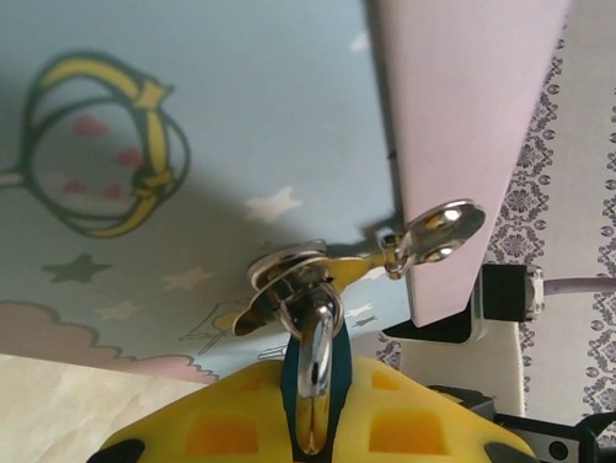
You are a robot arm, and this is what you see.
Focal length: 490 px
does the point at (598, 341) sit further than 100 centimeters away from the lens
No

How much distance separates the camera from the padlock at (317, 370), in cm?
6.5 centimeters

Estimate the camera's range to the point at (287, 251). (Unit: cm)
7.1 centimeters

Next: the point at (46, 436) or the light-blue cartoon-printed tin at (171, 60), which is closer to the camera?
The light-blue cartoon-printed tin at (171, 60)

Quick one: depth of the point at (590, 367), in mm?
619 millimeters

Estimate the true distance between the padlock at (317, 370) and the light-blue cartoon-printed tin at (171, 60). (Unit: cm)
4.4 centimeters

